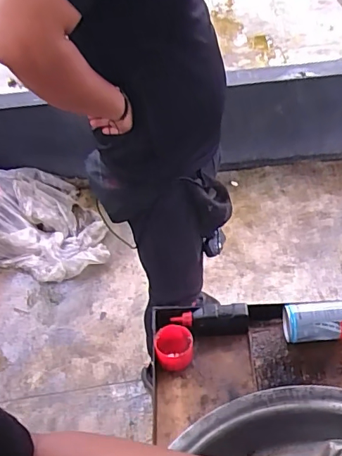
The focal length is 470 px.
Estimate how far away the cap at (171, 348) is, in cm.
84.0
